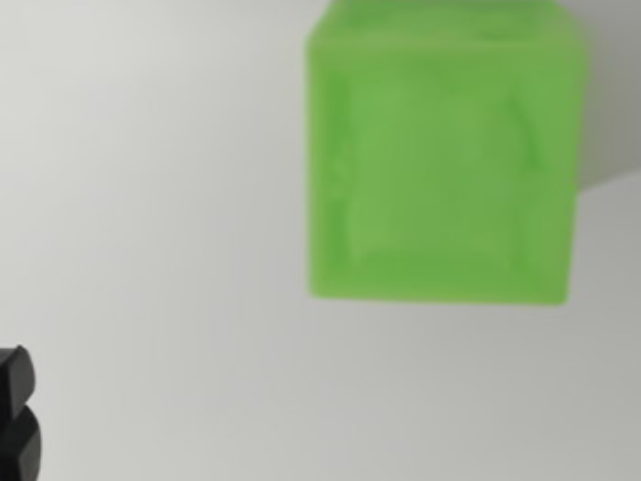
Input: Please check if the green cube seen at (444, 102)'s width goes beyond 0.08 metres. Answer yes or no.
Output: No
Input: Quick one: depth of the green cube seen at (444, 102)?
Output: 17.7 centimetres
